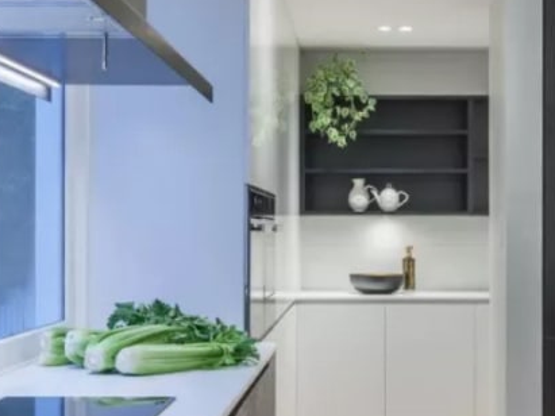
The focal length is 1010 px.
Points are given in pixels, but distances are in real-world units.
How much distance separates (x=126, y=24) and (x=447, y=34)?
14.2ft

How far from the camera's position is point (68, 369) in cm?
269

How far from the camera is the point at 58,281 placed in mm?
3448

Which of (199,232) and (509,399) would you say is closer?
(199,232)

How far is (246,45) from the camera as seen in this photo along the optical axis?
3411 millimetres

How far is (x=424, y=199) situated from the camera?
6385 millimetres

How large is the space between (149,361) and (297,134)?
141 inches

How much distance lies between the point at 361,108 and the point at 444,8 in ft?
4.05

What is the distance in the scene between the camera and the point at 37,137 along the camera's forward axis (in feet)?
11.2

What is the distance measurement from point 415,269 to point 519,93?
7.00ft

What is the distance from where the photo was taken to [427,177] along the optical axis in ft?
20.9

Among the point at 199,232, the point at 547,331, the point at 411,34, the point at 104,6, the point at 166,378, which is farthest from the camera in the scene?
the point at 411,34

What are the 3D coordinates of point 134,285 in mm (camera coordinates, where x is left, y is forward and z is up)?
(469, 3431, -258)

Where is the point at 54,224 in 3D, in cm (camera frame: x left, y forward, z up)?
(73, 342, -6)

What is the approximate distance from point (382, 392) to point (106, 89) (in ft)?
8.92

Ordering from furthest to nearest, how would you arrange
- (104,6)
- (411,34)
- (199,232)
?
(411,34) → (199,232) → (104,6)

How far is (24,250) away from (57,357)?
59cm

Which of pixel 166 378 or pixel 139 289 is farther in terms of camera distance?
pixel 139 289

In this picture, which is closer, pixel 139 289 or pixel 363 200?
pixel 139 289

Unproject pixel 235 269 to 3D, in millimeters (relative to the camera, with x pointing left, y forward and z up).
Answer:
(134, 3409, -205)

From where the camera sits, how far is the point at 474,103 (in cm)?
624

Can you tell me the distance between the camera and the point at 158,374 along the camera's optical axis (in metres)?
2.53

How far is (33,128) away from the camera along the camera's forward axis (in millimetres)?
3337
